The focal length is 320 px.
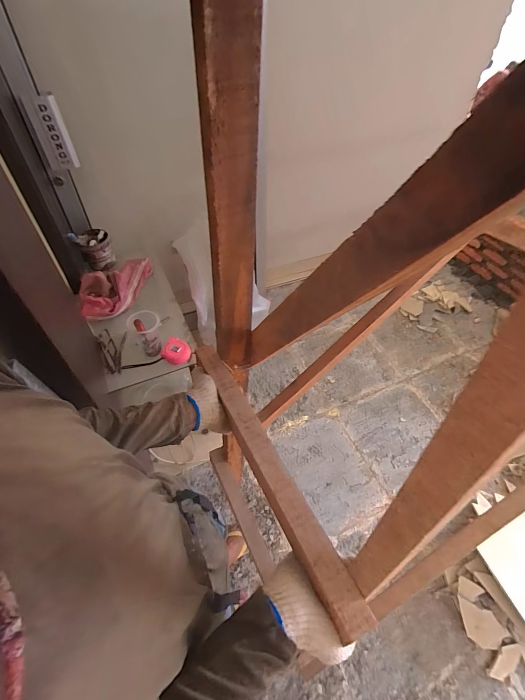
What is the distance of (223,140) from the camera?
325 mm

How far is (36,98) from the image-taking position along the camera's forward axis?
1009 millimetres

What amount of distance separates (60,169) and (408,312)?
205.9cm

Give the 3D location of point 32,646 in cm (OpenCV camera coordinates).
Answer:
(-11.4, 14.7, 16.0)

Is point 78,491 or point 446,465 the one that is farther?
point 78,491

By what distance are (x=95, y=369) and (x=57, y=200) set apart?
2.430 ft

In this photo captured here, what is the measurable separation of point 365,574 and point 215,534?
305mm

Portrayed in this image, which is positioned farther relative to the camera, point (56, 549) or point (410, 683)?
point (410, 683)

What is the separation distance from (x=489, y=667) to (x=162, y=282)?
71.82 inches

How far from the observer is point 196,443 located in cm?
156.1

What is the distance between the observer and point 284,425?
1640mm

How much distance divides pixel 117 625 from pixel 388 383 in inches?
72.25

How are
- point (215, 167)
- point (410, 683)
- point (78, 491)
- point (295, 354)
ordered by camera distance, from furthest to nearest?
point (295, 354), point (410, 683), point (215, 167), point (78, 491)

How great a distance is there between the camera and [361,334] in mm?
919

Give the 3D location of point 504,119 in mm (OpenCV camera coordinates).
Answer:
(119, -113, 158)

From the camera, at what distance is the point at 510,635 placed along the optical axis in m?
1.132

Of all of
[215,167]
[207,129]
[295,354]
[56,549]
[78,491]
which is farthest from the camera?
[295,354]

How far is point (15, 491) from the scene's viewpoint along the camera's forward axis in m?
0.186

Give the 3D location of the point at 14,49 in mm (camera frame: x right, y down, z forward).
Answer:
(-715, -865, 927)

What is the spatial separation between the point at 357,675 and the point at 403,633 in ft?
0.691

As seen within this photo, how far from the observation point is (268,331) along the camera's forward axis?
0.510m

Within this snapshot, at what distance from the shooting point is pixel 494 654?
1.118 metres

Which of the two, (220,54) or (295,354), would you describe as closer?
(220,54)
